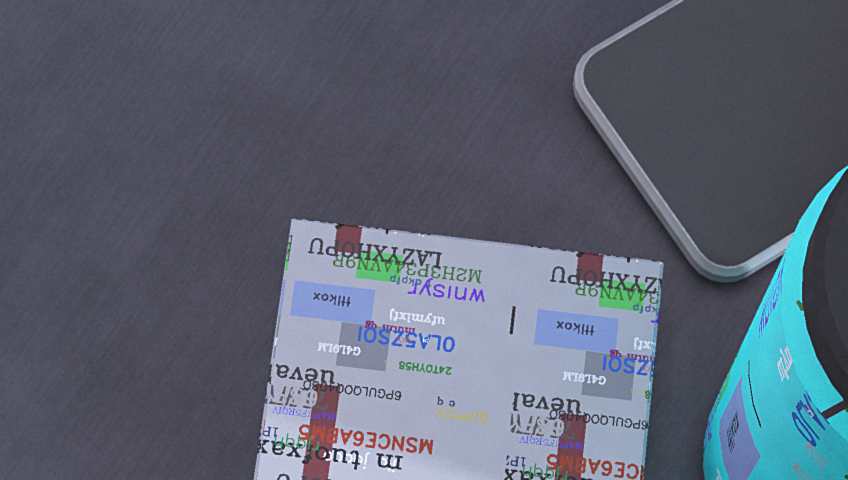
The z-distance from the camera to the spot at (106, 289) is 598 mm.
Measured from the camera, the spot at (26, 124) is 612 mm away.
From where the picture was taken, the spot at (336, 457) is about 558 mm away.
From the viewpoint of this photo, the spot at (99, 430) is 587 mm away.
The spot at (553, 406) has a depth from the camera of 562 mm.
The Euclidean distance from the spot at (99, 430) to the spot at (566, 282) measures 117 mm.
